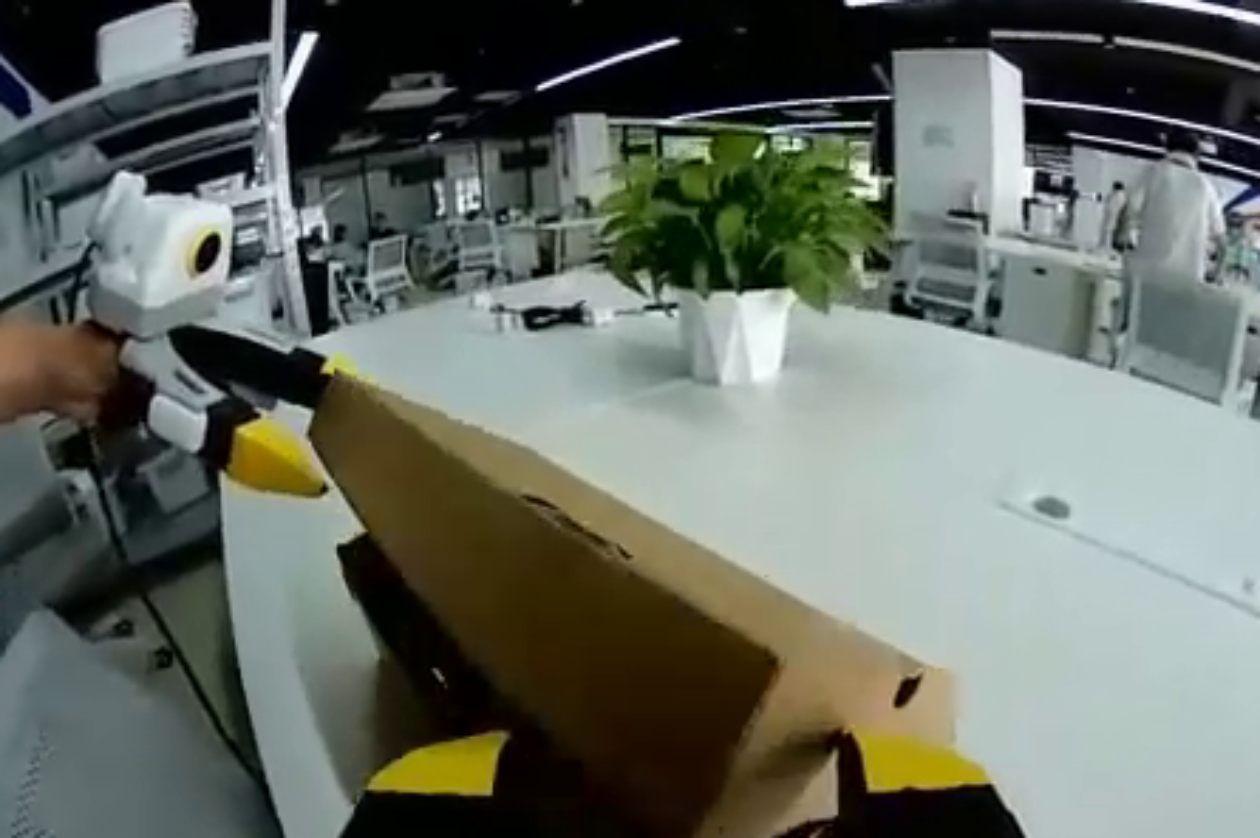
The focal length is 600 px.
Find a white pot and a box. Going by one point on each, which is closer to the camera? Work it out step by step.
White pot: at (734, 332), depth: about 74.3 cm
Box: at (689, 692), depth: about 9.8 cm
Depths: 9.8 < 74.3
Closer to the camera: box
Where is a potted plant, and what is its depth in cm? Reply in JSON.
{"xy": [751, 230], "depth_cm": 67.3}
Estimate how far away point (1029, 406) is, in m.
0.685
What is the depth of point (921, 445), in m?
0.595
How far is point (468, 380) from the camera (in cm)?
88.3
